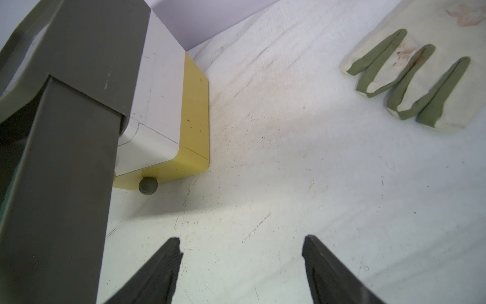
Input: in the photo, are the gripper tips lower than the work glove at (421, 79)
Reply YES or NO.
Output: YES
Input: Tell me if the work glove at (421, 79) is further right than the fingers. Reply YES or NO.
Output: YES
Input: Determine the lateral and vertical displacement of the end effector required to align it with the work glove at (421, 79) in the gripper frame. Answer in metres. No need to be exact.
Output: 0.21 right, 0.07 up
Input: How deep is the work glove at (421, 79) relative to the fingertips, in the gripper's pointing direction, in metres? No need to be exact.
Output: 0.15
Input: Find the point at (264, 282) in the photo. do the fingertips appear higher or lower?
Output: higher
